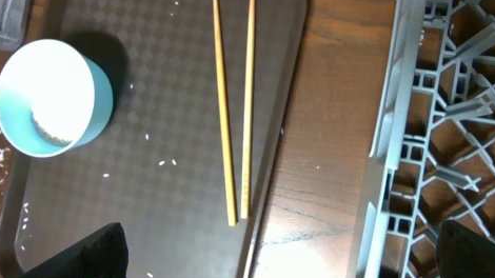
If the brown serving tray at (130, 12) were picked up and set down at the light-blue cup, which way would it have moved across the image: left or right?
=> left
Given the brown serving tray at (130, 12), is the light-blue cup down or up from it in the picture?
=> down
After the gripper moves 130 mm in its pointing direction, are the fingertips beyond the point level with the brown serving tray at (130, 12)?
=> No.
